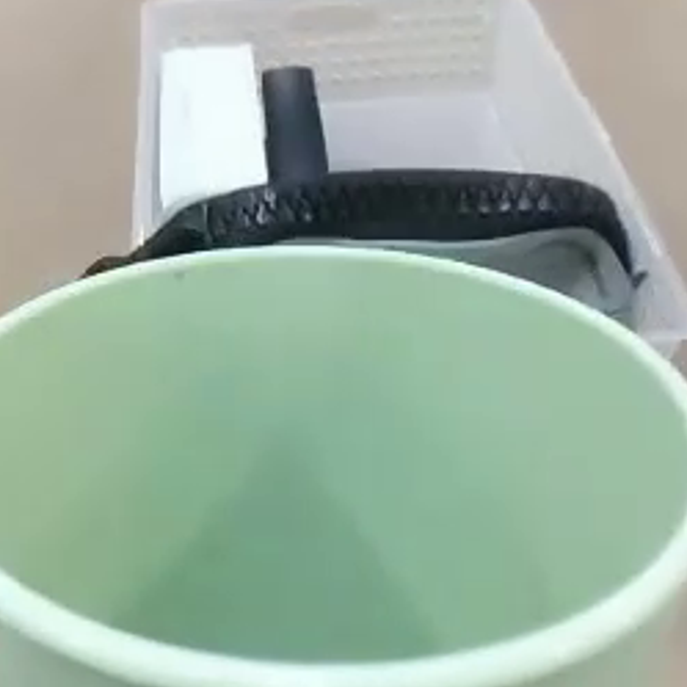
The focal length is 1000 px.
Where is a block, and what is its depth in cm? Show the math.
Location: (205, 114)
Opposite edges: (158, 128), (263, 128)
Apparent span = 263 - 158 = 105 px
Actual span ≈ 4.9 cm
Distance from the camera = focal length * actual span / apparent span = 1000 * 4.9 / 105 = 46.7 cm
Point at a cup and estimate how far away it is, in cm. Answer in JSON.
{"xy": [307, 597], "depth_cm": 14.4}
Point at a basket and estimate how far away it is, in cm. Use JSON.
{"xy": [644, 244], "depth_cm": 37.8}
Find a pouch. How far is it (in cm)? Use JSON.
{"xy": [382, 216], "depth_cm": 36.0}
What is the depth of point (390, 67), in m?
0.563
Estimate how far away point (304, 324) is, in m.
0.126
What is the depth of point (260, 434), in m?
0.133
